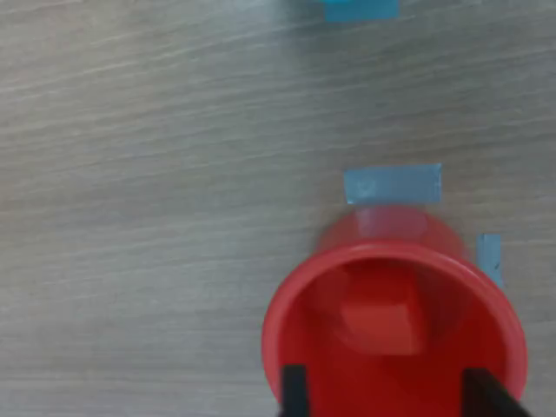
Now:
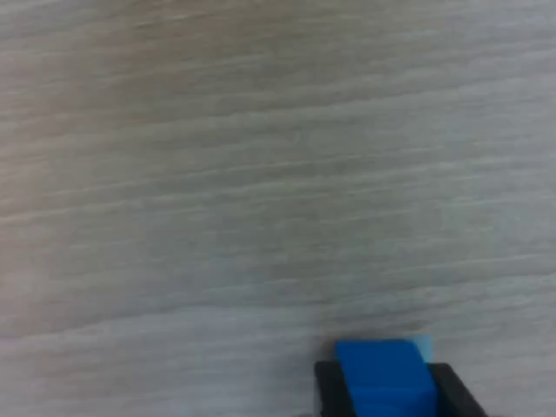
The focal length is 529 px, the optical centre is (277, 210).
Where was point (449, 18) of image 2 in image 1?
out of view
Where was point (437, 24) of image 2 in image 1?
out of view
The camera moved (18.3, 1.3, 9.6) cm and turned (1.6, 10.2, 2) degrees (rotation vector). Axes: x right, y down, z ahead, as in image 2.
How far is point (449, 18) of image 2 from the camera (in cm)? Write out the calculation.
In image 1: out of view, so can't triangulate
Depth ~ 14.4 cm
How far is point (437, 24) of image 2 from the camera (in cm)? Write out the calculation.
In image 1: out of view, so can't triangulate
Depth ~ 14.4 cm
